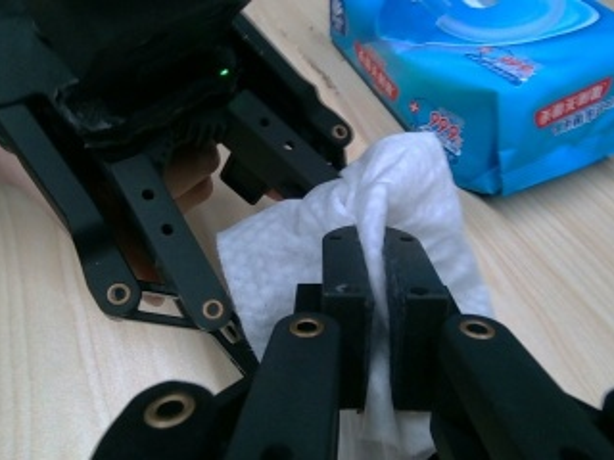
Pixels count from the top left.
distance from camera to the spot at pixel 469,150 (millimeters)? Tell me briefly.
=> Around 217 millimeters.
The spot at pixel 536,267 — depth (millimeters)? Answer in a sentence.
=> Its depth is about 200 millimeters.
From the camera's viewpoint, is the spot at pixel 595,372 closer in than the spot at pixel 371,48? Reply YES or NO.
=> YES
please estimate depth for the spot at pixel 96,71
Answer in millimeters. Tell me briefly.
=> Maybe 97 millimeters.
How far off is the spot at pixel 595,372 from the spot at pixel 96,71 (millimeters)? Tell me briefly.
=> Somewhere around 207 millimeters.
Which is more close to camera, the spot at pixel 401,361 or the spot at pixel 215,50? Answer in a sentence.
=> I'd say the spot at pixel 401,361.
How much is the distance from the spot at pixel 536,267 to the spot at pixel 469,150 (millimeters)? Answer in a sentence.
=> I get 68 millimeters.
